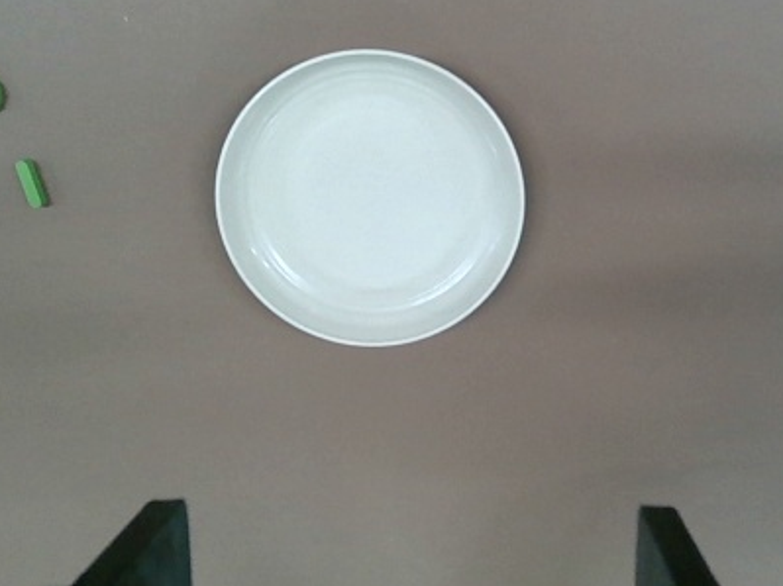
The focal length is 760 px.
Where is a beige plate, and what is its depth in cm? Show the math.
Location: (371, 196)
Opposite edges: (214, 197), (524, 197)
Apparent size = 524 - 214 = 310 px
Actual size: about 20.0 cm
Distance from the camera = focal length * actual size / apparent size = 760 * 20.0 / 310 = 49.0 cm
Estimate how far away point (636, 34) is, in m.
0.490
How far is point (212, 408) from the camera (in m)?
0.559
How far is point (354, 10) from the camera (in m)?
0.477
